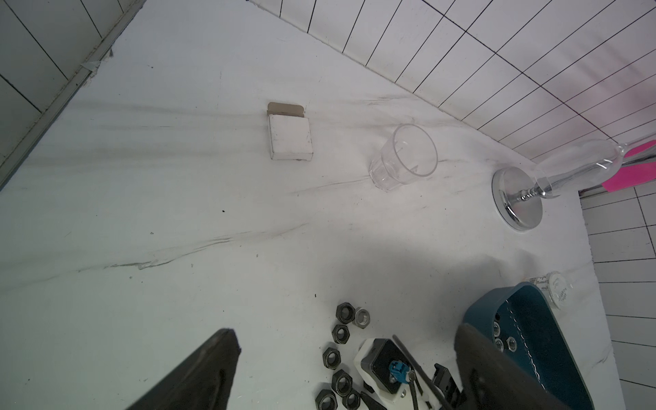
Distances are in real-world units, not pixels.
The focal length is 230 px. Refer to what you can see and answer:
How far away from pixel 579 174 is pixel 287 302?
49.7cm

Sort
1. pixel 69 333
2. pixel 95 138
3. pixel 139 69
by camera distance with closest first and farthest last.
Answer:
pixel 69 333, pixel 95 138, pixel 139 69

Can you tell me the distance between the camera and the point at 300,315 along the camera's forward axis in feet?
1.00

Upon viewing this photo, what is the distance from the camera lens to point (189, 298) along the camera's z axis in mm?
263

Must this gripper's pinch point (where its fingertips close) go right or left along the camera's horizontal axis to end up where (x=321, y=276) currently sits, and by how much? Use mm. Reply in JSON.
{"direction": "left", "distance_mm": 22}

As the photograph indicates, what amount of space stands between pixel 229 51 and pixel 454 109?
493 millimetres

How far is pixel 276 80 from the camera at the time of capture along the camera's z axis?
38.7 cm

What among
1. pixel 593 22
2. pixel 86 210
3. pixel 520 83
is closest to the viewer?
pixel 86 210

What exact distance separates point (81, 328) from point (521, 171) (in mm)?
810

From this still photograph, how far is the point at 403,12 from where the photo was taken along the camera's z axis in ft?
1.34

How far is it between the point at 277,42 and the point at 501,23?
392mm

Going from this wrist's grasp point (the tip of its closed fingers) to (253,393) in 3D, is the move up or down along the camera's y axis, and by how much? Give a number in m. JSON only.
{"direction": "down", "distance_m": 0.150}

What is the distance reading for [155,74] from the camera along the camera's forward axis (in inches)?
12.35

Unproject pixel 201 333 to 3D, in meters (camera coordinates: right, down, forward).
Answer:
(-0.152, 0.135, 0.258)

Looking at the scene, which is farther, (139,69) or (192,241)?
(139,69)

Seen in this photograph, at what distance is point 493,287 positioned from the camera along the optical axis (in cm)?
45.5

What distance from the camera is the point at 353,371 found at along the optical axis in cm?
31.2

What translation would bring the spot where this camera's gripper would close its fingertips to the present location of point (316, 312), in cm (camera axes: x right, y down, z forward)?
(-2.7, 8.6, 21.8)

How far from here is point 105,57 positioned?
11.61 inches

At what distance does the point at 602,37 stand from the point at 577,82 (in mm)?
82

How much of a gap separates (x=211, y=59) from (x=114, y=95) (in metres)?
0.14

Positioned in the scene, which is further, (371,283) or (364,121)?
(364,121)

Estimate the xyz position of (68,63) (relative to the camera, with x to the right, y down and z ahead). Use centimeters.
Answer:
(-35.4, -17.5, 30.4)

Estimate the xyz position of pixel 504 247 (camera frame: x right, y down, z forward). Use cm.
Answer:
(36.4, 8.4, 50.1)

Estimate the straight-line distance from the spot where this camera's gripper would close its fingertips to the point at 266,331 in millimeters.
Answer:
228

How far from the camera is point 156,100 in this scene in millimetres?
306
